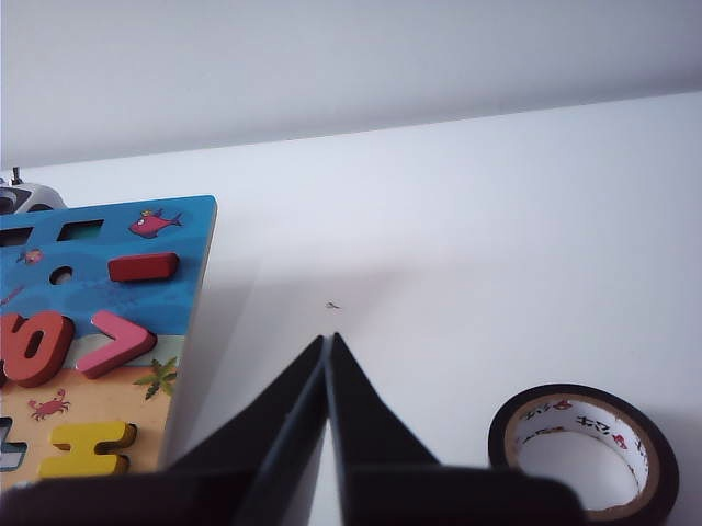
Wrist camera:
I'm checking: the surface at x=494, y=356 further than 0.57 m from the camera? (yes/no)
no
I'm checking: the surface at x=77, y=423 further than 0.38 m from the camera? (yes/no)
no
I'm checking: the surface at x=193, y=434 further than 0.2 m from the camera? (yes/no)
yes
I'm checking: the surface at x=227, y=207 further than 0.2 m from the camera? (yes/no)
yes
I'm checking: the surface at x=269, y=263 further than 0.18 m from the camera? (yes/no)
yes
